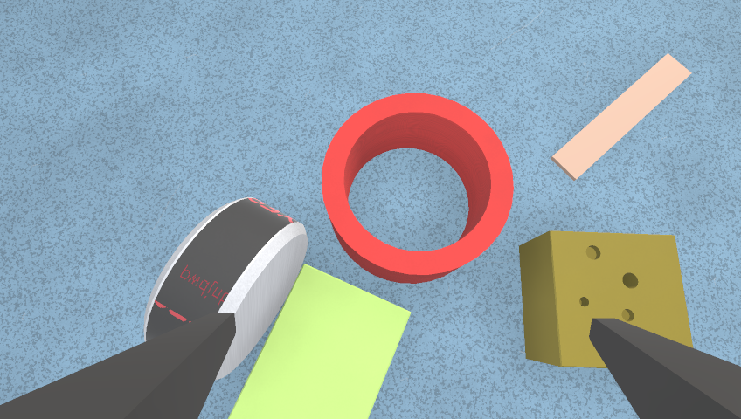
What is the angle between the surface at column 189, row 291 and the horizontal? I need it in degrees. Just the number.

8

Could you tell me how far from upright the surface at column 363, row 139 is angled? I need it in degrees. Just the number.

1

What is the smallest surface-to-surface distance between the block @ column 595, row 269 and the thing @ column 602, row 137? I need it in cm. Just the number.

4.3

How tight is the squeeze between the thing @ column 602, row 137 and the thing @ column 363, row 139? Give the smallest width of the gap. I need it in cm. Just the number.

4.9

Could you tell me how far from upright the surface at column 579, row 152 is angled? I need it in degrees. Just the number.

90

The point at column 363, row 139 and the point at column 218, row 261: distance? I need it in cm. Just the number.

10.2

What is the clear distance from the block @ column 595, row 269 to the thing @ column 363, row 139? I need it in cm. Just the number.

2.3

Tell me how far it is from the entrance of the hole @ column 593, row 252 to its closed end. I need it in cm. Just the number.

0.4

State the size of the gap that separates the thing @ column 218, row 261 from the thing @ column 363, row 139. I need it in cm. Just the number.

1.4

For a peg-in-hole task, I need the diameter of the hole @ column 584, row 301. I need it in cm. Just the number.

0.5

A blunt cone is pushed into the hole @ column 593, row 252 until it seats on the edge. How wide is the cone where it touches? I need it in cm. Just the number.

0.7

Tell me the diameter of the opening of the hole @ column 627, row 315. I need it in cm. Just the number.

0.6

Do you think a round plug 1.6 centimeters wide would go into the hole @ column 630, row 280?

Nope.

